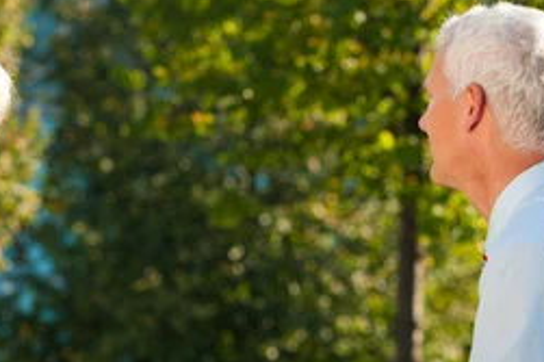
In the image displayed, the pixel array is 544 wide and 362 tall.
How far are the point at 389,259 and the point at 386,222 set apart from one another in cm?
52

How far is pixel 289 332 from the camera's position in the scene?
77.0ft

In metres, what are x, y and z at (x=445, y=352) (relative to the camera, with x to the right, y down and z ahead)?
(2.30, 2.27, 24.51)

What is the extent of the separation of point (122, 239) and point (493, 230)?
20.3 metres

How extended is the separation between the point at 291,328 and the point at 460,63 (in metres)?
19.8

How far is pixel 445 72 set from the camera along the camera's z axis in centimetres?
377

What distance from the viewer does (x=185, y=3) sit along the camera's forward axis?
38.9 ft

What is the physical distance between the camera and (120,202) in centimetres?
2418

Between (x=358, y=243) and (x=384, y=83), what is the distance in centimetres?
1232

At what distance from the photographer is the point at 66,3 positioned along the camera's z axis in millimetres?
27699

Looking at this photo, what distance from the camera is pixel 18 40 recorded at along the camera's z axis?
839 inches

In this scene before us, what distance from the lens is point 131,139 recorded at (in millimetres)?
24145

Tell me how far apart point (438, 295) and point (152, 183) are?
164 inches

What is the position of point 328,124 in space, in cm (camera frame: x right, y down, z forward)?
(40, -40, 1308)

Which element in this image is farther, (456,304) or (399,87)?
(456,304)

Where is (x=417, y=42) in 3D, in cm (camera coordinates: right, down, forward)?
(92, -88, 1179)

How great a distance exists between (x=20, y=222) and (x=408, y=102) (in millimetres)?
10252

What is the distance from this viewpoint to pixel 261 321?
23709mm

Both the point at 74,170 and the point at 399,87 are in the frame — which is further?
the point at 74,170

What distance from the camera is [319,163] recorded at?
23908 mm
